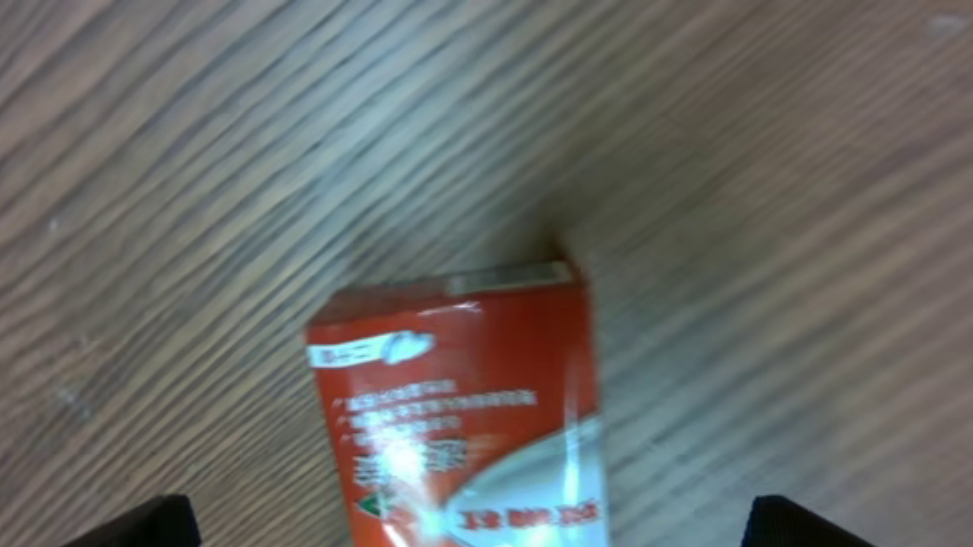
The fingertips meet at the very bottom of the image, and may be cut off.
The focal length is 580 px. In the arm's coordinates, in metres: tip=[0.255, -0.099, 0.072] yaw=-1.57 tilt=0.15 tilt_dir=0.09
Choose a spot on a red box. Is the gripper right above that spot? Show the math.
Red box: at (453, 356)
Going straight down, the gripper lands at: (465, 400)
Error right in the image ≈ -0.003 m
Error up in the image ≈ 0.012 m
Image right, in the arm's axes = (cos(yaw), sin(yaw)) = (cos(-1.57), sin(-1.57)) = (0.001, -1.000)
Image up, in the arm's axes = (-sin(yaw), cos(yaw)) = (1.000, 0.001)
Move = error right × image right + error up × image up = -0.003 × (0.001, -1.000) + 0.012 × (1.000, 0.001) = (0.012, 0.003) m
Target = tip + move = (0.255, -0.099) + (0.012, 0.003) = (0.267, -0.096) m
Distance to move = √(0.012² + 0.003²) = 0.012 m
Lined up (within 0.02 m)? 0.012 < 0.02, so yes
